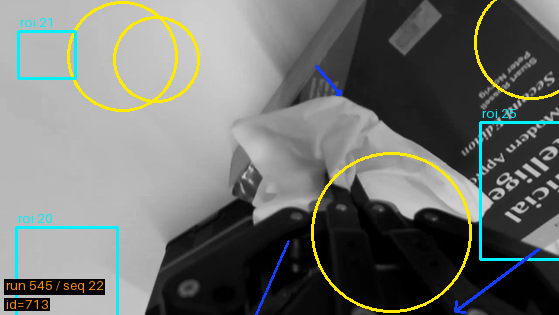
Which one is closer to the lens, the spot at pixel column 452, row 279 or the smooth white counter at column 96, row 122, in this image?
spot at pixel column 452, row 279
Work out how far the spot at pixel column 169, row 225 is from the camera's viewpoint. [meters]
0.29
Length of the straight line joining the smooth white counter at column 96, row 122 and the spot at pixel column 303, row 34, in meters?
0.16
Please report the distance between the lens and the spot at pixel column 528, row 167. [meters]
0.21
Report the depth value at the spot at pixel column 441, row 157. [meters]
0.21
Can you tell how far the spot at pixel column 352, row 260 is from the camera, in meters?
0.09
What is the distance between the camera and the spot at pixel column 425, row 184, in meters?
0.16
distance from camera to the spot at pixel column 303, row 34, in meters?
0.20
